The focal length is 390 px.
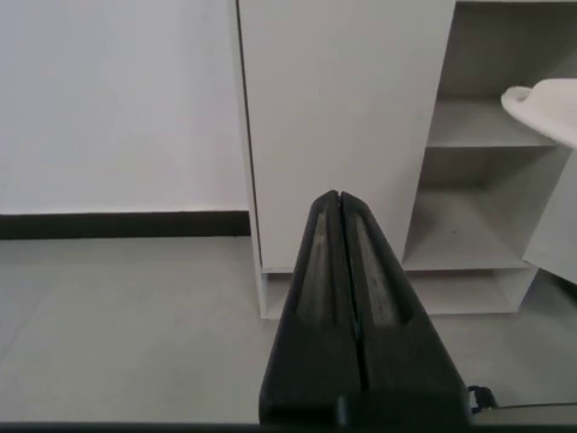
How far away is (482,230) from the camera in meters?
0.681

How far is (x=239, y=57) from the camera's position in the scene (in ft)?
1.378

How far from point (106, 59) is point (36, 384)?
0.516 meters

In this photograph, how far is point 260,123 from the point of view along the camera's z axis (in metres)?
0.463

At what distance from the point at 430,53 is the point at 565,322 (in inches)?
22.27

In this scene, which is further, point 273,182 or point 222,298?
point 222,298

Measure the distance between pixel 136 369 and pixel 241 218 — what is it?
0.348m

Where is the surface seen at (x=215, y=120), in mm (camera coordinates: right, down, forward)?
(-129, -171, 712)

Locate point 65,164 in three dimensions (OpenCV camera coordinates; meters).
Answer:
(-0.419, -0.099, 0.760)

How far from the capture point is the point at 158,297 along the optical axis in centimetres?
72.3

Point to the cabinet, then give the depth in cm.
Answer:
(344,132), 47.5 cm

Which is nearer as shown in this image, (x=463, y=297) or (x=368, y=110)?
(x=368, y=110)

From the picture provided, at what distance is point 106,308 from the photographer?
70.7 centimetres

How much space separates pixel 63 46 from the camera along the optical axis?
2.063 ft

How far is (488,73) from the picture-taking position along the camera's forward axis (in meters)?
0.664

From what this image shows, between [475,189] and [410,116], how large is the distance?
0.379m

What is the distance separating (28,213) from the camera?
0.827 meters

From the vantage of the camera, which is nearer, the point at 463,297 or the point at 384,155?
the point at 384,155
